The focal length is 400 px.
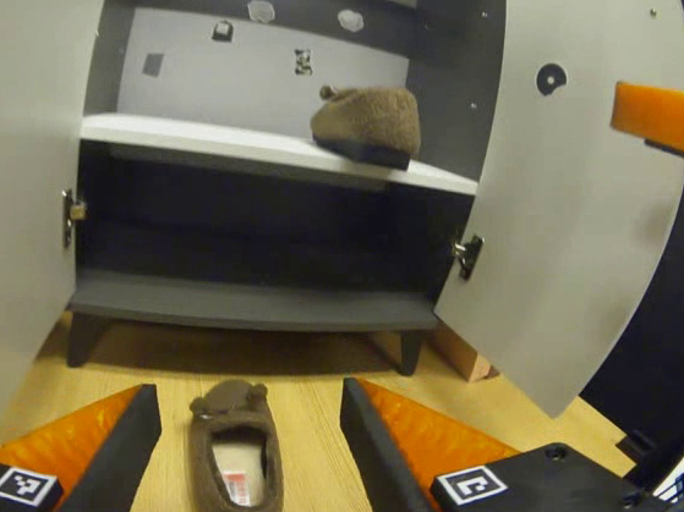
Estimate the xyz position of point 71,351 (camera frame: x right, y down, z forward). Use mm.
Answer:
(-313, 144, 378)

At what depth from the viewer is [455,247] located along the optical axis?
19.63 inches

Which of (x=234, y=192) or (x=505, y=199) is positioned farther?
(x=234, y=192)

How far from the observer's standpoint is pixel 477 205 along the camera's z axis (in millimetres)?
469

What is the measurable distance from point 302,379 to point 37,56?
0.498 m

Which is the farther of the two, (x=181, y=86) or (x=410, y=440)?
(x=181, y=86)

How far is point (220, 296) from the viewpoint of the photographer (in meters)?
0.447

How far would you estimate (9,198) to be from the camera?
18.2 cm

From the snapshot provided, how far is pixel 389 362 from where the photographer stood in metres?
0.584

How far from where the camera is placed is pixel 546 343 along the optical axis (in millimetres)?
354

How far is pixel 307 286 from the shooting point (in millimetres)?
525

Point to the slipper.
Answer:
[235,475]

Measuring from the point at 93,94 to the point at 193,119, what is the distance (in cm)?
23.3

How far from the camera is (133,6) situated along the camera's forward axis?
0.412 metres

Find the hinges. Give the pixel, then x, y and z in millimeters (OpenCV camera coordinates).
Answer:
[69, 215], at (-259, -39, 307)

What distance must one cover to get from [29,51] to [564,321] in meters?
0.502

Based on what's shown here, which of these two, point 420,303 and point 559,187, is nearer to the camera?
point 559,187

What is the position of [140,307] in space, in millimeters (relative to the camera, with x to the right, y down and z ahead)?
(-211, 68, 376)

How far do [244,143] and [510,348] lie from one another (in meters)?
0.374
